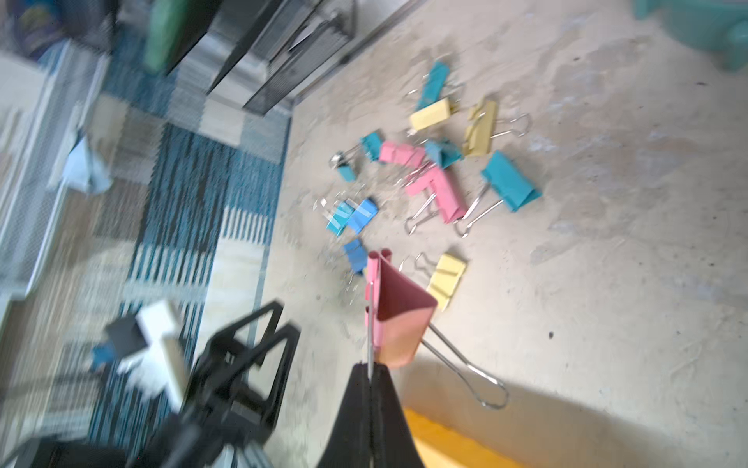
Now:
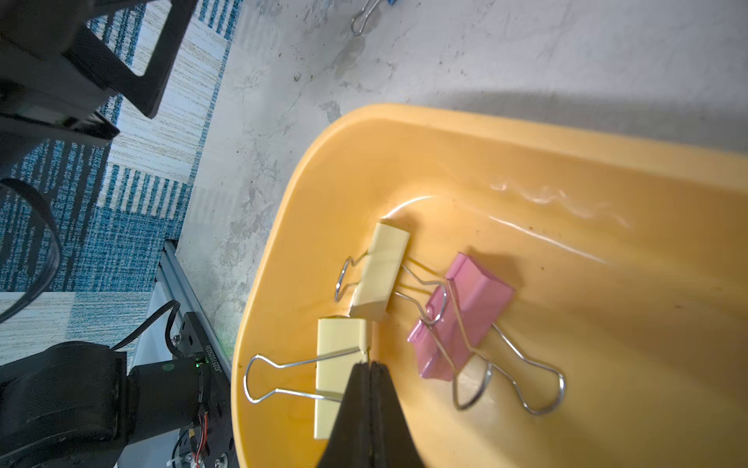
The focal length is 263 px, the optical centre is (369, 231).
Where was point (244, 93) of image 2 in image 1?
[283, 294]
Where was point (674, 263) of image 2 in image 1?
[486, 447]
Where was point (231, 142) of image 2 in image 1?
hidden
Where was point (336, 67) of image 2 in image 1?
[341, 300]
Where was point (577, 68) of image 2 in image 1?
[443, 342]
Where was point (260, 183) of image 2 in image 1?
[304, 367]
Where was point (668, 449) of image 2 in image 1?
out of view
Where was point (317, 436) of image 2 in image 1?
moved
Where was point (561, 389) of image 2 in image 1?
out of view
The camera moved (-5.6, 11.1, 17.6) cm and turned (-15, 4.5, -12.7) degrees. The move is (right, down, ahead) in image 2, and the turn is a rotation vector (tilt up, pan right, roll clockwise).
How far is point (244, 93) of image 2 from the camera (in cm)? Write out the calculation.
In image 1: (283, 294)
Lens distortion: small, but non-square pixels can throw off triangulation
Depth ≈ 36.3 cm
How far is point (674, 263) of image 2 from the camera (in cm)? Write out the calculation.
In image 1: (486, 447)
Lens distortion: small, but non-square pixels can throw off triangulation
Depth ≈ 8.8 cm
